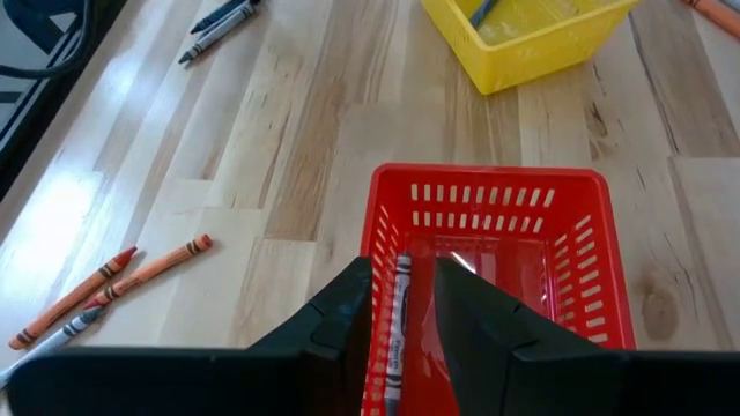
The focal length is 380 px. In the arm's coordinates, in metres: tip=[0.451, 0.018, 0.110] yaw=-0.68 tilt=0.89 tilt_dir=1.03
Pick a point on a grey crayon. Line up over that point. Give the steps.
Grey crayon: at (397, 329)
Going straight down, the gripper lands at: (425, 348)
Error right in the picture ≈ -0.015 m
Error up in the picture ≈ 0.009 m
Picture right, in the arm's axes = (cos(yaw), sin(yaw)) = (cos(-0.68), sin(-0.68)) = (0.778, -0.629)
Picture up, in the arm's axes = (-sin(yaw), cos(yaw)) = (0.629, 0.778)
Move = error right × picture right + error up × picture up = -0.015 × (0.778, -0.629) + 0.009 × (0.629, 0.778) = (-0.006, 0.016) m
Goal = tip + move = (0.451, 0.018) + (-0.006, 0.016) = (0.445, 0.034) m
Length of the move = √((-0.006)² + 0.016²) = 0.017 m
Lined up already (within 0.02 m)? 0.017 < 0.02, so yes
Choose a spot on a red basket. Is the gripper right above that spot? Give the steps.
Red basket: at (578, 289)
Going straight down, the gripper lands at: (425, 348)
Error right in the picture ≈ 0.078 m
Error up in the picture ≈ 0.021 m
Picture right, in the arm's axes = (cos(yaw), sin(yaw)) = (cos(-0.68), sin(-0.68)) = (0.778, -0.629)
Picture up, in the arm's axes = (-sin(yaw), cos(yaw)) = (0.629, 0.778)
Move = error right × picture right + error up × picture up = 0.078 × (0.778, -0.629) + 0.021 × (0.629, 0.778) = (0.074, -0.033) m
Goal = tip + move = (0.451, 0.018) + (0.074, -0.033) = (0.525, -0.015) m
Length of the move = √(0.074² + (-0.033)²) = 0.081 m
Lined up (within 0.02 m)? 0.081 ≥ 0.02, so no
